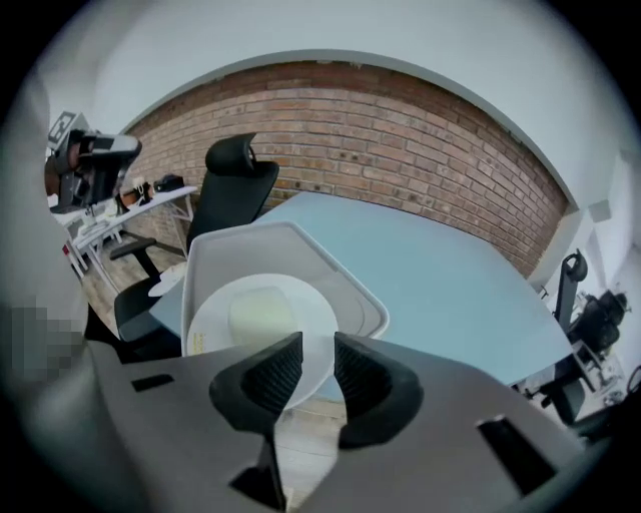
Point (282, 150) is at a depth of 27.5 in.
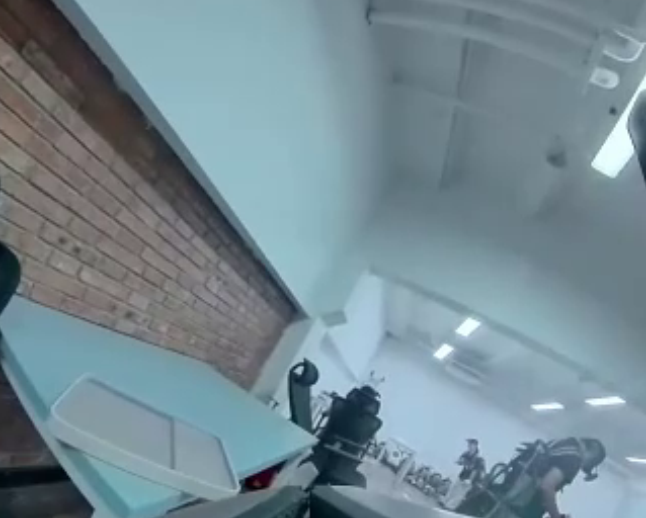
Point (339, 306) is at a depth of 100.4 in.
